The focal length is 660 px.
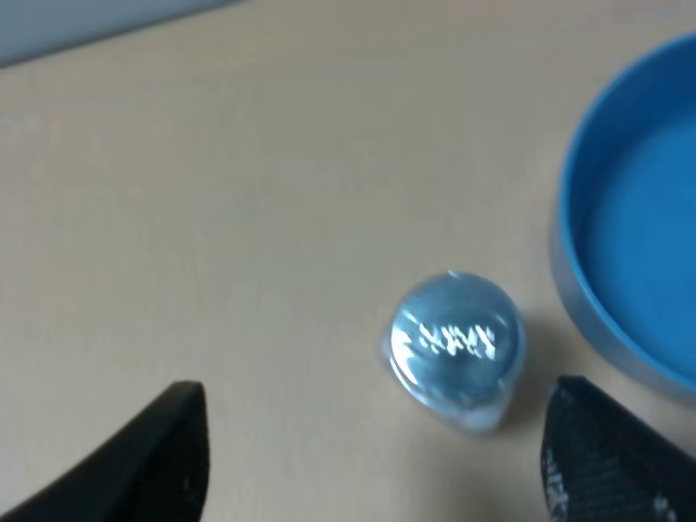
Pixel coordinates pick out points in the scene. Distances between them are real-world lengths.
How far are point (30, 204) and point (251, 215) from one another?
9.2 cm

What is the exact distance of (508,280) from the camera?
24.0 centimetres

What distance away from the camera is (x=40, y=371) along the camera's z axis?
0.243m

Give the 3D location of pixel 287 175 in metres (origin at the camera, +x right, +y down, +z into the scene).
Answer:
(-0.024, -0.033, 0.269)

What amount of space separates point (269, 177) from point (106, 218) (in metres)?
0.067

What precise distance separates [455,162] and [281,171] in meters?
0.070

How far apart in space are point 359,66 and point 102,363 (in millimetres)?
161

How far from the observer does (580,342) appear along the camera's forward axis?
231mm

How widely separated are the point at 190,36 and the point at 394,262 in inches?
5.85

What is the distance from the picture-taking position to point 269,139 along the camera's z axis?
0.910 ft

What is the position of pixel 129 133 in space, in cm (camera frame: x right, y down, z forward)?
(-9.2, -5.2, 28.3)

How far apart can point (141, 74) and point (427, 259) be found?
156 millimetres

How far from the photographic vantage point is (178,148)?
0.279m

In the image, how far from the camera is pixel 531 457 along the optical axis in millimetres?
217

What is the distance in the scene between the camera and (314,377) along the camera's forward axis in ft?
0.760

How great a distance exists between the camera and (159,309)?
24.9cm

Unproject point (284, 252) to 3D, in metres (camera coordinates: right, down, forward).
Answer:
(-0.024, -0.001, 0.253)

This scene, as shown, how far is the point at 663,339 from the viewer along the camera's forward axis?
0.229 metres
